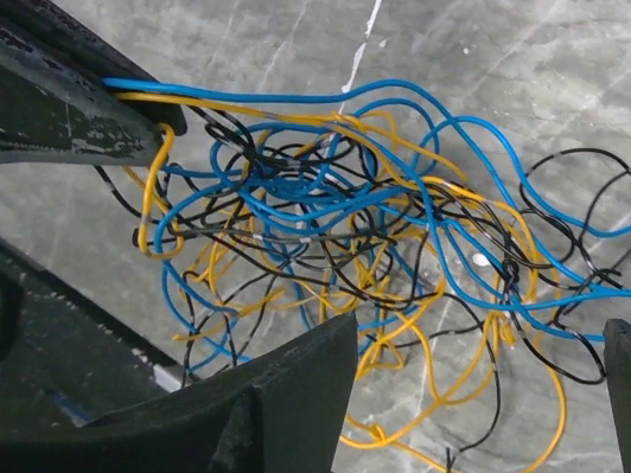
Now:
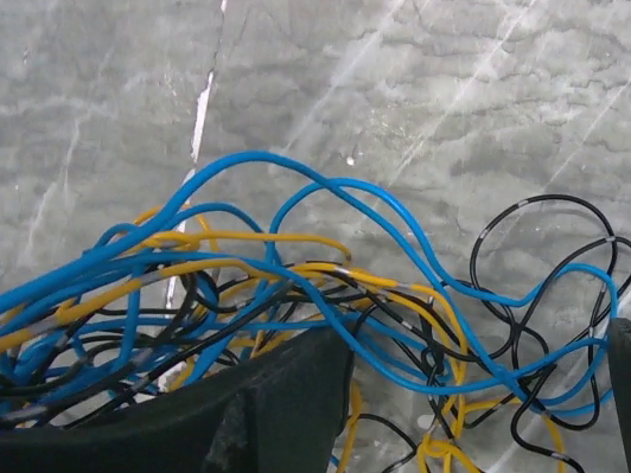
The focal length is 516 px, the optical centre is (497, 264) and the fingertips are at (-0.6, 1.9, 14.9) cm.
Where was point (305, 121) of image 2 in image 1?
[441, 17]
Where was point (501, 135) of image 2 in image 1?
[578, 45]
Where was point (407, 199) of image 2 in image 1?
[499, 85]
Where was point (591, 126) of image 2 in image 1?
out of view
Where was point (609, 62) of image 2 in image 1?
out of view
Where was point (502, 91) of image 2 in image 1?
[586, 10]
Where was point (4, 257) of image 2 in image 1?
[249, 86]
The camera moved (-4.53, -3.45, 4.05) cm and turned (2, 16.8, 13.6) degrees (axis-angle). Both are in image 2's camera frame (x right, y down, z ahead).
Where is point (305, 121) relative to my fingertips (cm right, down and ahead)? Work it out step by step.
Match in image 1: (441, 17)
Lens distortion: small
With the camera's turn undone = (441, 17) rotated by (-2, -16.8, -13.6) degrees = (220, 57)
Parallax in x = 220 − 305 = -85 px
Pixels from centre = 220 − 497 = -277 px
Depth = (focal length × move right − pixels from centre × move ahead) ÷ parallax = (516 × (-4.53) − (-277) × 4.05) ÷ (-85) = (-2337.48 − (-1121.85)) ÷ (-85) = -1215.63 ÷ (-85) = 14.3 cm
Right of the camera = (x − centre x) × depth ÷ focal length = (305 − 497) × 14.3 ÷ 516 = -5.3 cm
Down from the camera = (y − centre y) × depth ÷ focal length = (121 − 264) × 14.3 ÷ 516 = -4.0 cm
Offset = (right, down, depth) − fingertips = (-5.3, -4.0, 14.3) − (-0.6, 1.9, 14.9) = (-4.7, -5.9, -0.6) cm
Is that point where the fingertips would close? no
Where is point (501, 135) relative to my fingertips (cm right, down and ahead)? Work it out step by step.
Match in image 1: (578, 45)
Lens distortion: small
With the camera's turn undone = (578, 45) rotated by (-2, -16.8, -13.6) degrees = (375, 69)
Parallax in x = 375 − 501 = -126 px
Pixels from centre = 375 − 497 = -122 px
Depth = (focal length × move right − pixels from centre × move ahead) ÷ parallax = (516 × (-4.53) − (-122) × 4.05) ÷ (-126) = (-2337.48 − (-494.1)) ÷ (-126) = -1843.38 ÷ (-126) = 14.6 cm
Right of the camera = (x − centre x) × depth ÷ focal length = (501 − 497) × 14.6 ÷ 516 = 0.1 cm
Down from the camera = (y − centre y) × depth ÷ focal length = (135 − 264) × 14.6 ÷ 516 = -3.6 cm
Offset = (right, down, depth) − fingertips = (0.1, -3.6, 14.6) − (-0.6, 1.9, 14.9) = (0.7, -5.5, -0.3) cm
Is that point where the fingertips would close? no
